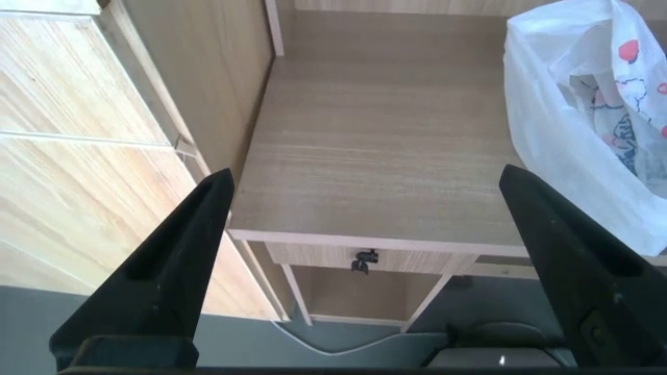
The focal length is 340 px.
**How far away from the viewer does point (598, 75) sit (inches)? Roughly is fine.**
20 inches

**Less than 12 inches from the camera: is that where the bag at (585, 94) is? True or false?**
False

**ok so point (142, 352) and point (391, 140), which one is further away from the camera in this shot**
Point (391, 140)

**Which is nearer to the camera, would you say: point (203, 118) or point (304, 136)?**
Point (203, 118)

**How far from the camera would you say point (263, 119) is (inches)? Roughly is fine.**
20 inches

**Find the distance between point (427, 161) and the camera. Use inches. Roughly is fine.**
18 inches

